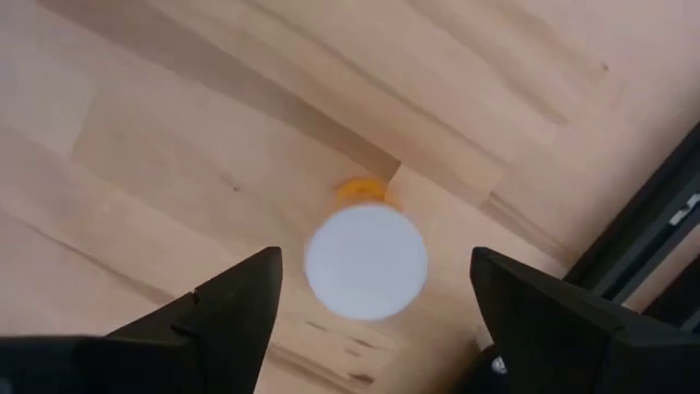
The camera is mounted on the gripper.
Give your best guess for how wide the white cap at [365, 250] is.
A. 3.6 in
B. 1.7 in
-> B
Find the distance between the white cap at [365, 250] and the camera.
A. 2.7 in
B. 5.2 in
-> B
